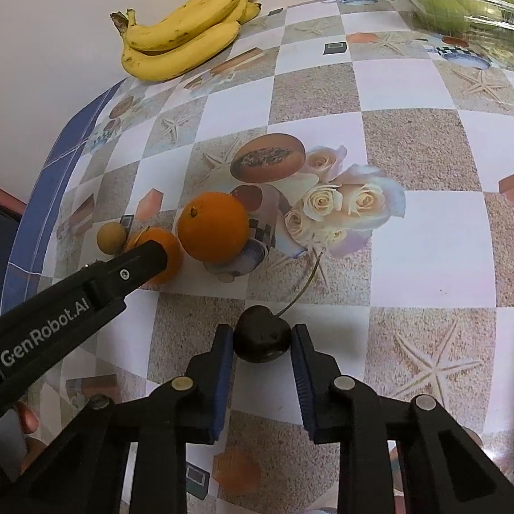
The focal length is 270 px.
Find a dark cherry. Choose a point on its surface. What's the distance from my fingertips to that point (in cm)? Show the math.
Where the fingertips would meet: at (261, 338), depth ≈ 12.9 cm
Dark cherry: at (261, 335), depth ≈ 11.8 cm
Ahead = object depth − fingertip depth = 11.8 − 12.9 = -1.1 cm
Right of the fingertips ≈ 0.0 cm
Down from the fingertips ≈ -0.5 cm
Distance = √(ahead² + right² + down²) = √((-1.1)² + 0.0² + (-0.5)²) = 1.2 cm
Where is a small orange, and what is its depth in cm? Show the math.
Location: (211, 228)
Edges: (198, 260), (229, 194)
Apparent size = √((229 − 198)² + (260 − 194)²) = 73 px
Real size ≈ 3.9 cm
Distance from the camera = focal length × real size ÷ apparent size = 270 × 3.9 ÷ 73 = 14.4 cm
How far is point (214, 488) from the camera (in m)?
0.118
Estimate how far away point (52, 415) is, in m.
0.203
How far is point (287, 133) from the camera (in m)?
0.168
